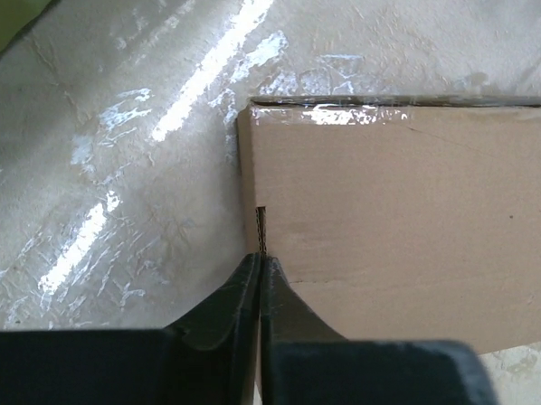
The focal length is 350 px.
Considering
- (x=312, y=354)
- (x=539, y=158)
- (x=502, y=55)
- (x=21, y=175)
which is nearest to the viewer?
(x=312, y=354)

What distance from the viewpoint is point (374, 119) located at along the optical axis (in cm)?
15.1

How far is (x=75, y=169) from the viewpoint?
156 millimetres

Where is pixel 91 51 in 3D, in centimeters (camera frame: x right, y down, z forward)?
(-7.6, -6.4, 15.1)

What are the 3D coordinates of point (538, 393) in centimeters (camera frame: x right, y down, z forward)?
(19.2, 13.7, 24.3)

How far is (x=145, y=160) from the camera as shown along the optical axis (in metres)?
0.16

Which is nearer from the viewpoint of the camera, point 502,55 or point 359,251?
point 359,251

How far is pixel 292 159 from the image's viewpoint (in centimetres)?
14.6

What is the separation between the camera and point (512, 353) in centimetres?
23.1

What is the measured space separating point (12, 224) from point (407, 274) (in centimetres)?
17.8

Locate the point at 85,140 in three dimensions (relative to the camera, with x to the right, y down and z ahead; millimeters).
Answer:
(-80, -27, 155)

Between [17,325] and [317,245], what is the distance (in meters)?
0.14

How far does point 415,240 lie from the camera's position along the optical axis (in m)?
0.16

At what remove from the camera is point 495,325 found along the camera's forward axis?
0.19 metres

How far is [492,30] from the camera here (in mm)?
196

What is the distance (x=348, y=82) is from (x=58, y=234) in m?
0.16

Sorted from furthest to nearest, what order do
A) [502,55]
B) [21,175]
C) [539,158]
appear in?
1. [502,55]
2. [539,158]
3. [21,175]

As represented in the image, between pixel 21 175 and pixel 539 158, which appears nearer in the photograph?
pixel 21 175

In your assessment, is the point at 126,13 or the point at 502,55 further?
the point at 502,55

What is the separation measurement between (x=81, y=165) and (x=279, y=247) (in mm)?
93

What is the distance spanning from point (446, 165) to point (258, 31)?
0.11 meters

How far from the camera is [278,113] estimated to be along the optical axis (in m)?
0.14

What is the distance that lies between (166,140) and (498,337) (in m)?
0.20
